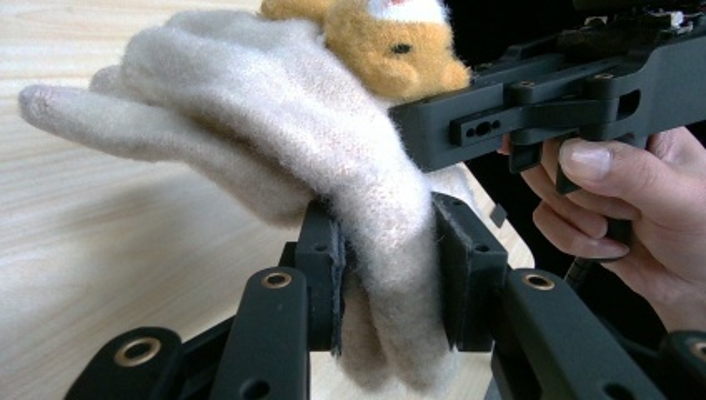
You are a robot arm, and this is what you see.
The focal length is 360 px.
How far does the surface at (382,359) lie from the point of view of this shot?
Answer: The surface at (382,359) sits about 9 centimeters away.
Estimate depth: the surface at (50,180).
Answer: Roughly 20 centimeters.
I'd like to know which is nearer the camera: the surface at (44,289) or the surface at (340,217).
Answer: Looks like the surface at (340,217).
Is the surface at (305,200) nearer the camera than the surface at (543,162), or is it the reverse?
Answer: Pretty sure it's the surface at (305,200).
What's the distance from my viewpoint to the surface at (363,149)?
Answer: About 11 centimeters from the camera.
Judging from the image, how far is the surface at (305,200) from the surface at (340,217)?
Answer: Around 3 centimeters, point to point.
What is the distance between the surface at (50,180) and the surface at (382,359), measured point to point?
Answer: I get 21 centimeters.
